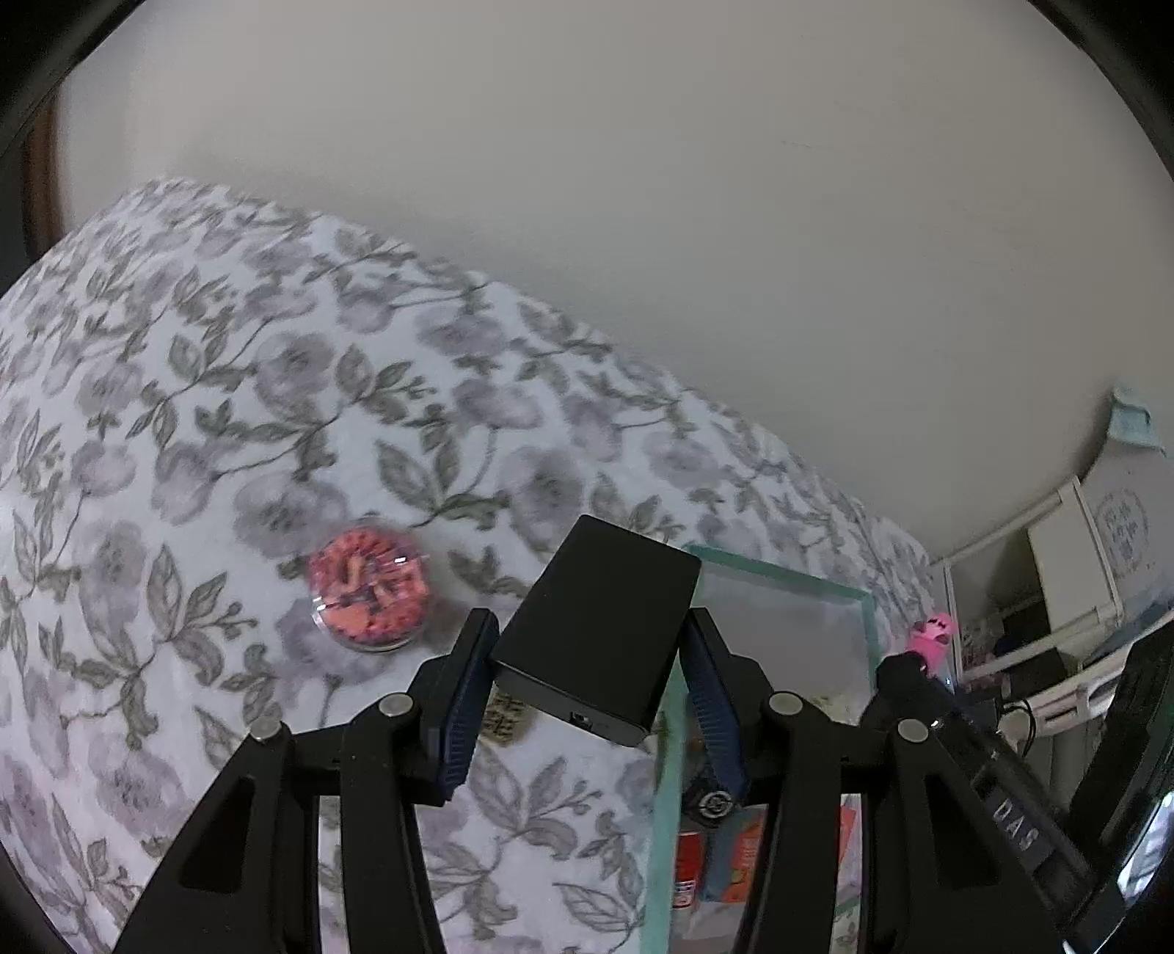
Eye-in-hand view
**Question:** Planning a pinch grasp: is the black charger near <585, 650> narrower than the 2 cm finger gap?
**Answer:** Nope.

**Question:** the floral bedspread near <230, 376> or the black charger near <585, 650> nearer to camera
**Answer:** It looks like the black charger is nearer.

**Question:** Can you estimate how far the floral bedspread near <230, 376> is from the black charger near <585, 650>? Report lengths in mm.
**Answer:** Around 309 mm, point to point.

